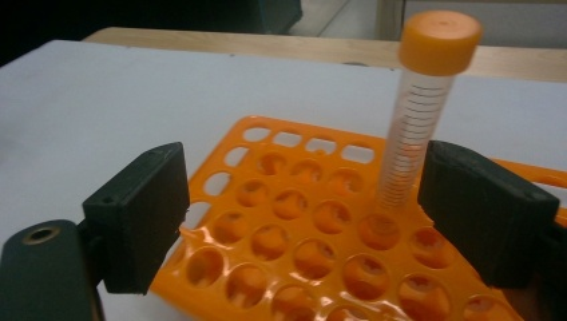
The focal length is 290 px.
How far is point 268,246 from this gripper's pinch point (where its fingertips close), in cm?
4.2

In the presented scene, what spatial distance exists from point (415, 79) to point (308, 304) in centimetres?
9.2

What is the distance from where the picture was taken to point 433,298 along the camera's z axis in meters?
0.109

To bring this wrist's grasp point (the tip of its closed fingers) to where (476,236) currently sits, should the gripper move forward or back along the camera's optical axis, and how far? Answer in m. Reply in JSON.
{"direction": "back", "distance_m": 0.036}

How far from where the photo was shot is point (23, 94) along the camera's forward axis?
0.397m

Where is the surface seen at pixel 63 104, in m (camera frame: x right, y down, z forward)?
(-0.273, -0.070, 0.359)

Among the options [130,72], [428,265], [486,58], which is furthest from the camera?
[130,72]

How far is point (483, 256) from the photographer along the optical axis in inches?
2.91

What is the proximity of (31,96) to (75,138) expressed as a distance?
15.7cm

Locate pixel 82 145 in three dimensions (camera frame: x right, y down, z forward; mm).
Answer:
(-206, -17, 297)

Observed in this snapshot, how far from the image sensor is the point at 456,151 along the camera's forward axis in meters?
0.086

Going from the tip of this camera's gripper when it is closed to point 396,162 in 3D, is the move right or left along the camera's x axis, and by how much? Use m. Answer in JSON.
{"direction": "right", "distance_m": 0.039}

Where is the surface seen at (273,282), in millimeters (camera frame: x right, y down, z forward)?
(-4, 51, 122)

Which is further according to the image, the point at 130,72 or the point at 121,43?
the point at 121,43

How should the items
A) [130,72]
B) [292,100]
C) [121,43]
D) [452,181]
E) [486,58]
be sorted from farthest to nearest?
[121,43] → [130,72] → [486,58] → [292,100] → [452,181]

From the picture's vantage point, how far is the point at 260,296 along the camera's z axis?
4.73 inches

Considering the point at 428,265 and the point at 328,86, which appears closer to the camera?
the point at 428,265

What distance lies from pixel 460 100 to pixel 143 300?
0.288 metres

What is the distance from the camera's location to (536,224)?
0.209 feet

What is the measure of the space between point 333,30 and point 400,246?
81.38 inches

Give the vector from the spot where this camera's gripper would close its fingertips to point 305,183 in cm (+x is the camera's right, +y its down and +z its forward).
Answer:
(0.3, 0.4, 4.4)

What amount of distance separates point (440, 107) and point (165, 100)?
0.302 metres

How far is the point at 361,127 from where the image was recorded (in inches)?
9.82

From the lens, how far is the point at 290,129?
18.8 centimetres

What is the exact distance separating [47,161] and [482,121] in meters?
0.400

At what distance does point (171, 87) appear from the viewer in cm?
34.8

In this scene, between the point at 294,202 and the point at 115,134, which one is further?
the point at 115,134
